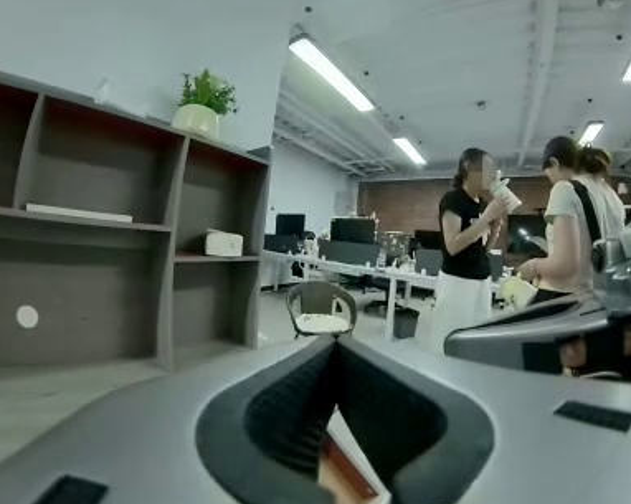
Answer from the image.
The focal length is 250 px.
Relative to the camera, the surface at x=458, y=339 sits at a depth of 0.15 m.
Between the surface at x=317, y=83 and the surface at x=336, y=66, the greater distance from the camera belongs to the surface at x=317, y=83.
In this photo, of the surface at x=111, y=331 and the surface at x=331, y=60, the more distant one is the surface at x=331, y=60.
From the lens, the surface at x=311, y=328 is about 1.69 m away.
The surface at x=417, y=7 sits 1.23 m from the camera.
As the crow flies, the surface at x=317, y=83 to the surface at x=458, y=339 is 2.99 m.
